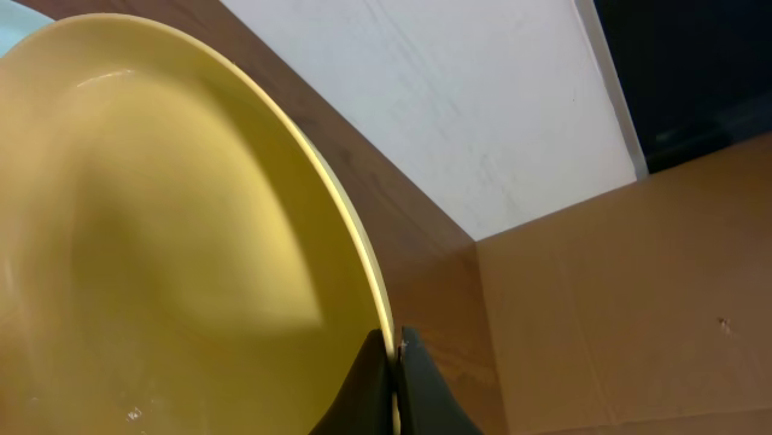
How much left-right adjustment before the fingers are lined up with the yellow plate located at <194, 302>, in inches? Probably 2.5 in to the left.
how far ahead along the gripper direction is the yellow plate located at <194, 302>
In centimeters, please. About 3.5 cm, forward only.
